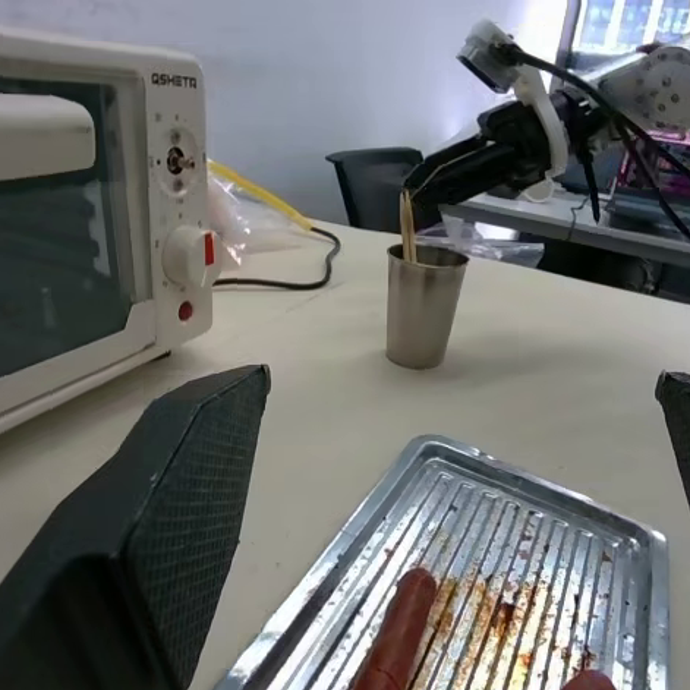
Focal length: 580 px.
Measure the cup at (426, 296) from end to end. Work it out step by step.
Physical span ≈ 9.5 cm
Edges: (425, 368), (428, 247)
Apparent span = √((428 − 425)² + (368 − 247)²) = 121 px
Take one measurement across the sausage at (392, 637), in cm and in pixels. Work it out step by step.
Physical span ≈ 1.6 cm
Edges: (378, 633), (417, 645)
Apparent span = √((417 − 378)² + (645 − 633)²) = 41 px
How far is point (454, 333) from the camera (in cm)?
50.1
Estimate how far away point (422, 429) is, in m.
0.36
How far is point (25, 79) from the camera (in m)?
0.24
